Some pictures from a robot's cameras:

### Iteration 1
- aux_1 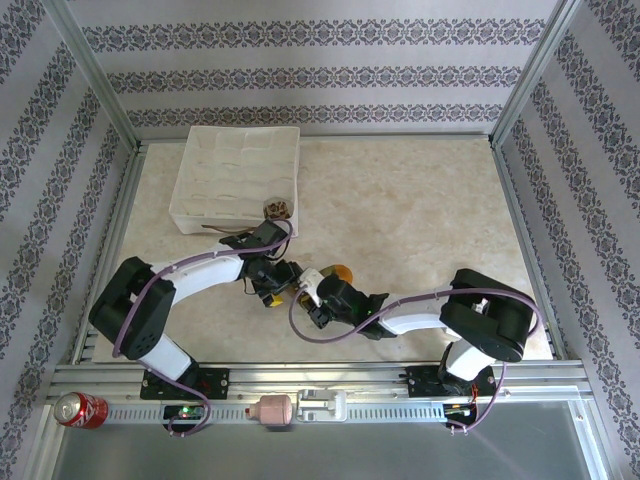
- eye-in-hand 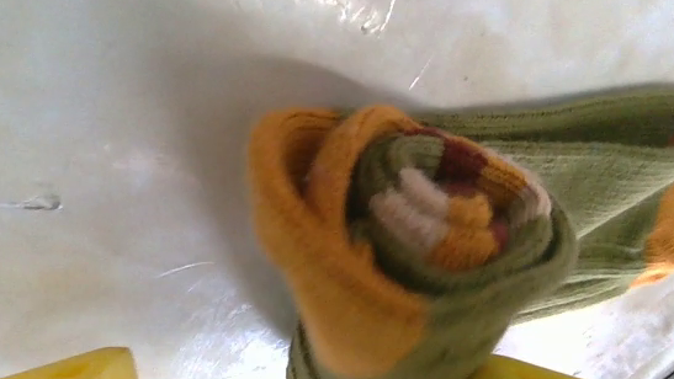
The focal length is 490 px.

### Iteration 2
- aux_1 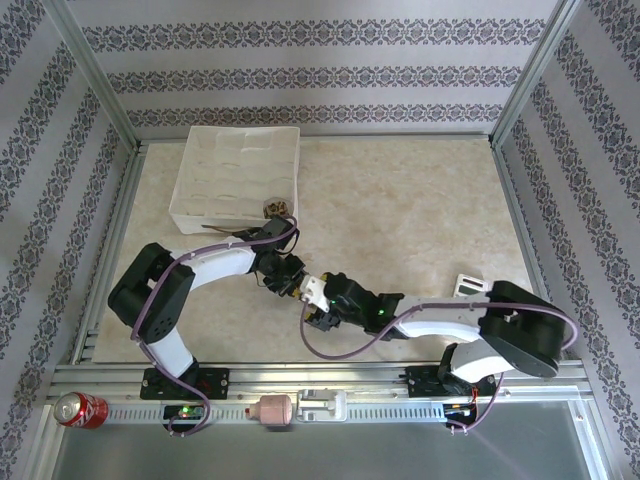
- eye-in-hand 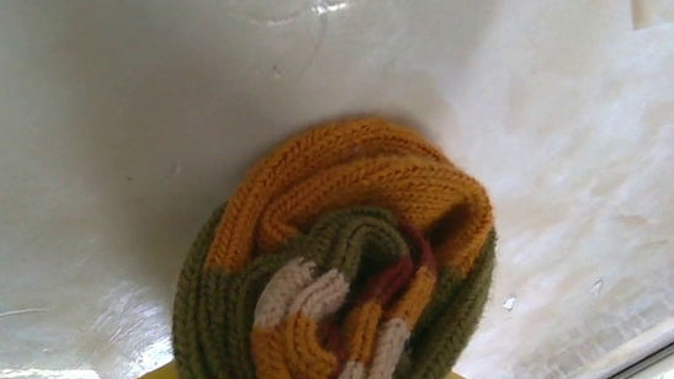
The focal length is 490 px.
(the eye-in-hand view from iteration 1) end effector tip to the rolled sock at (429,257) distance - 36 millimetres
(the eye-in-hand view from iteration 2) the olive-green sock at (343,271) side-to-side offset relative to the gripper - right 6 millimetres
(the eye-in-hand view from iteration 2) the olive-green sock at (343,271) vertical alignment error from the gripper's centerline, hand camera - up 32 millimetres
